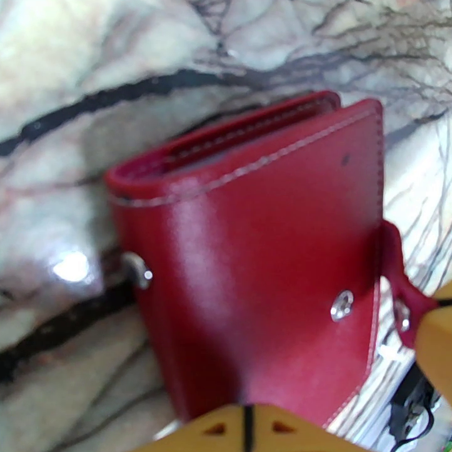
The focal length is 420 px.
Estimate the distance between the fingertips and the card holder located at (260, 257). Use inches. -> About 1.5 in.
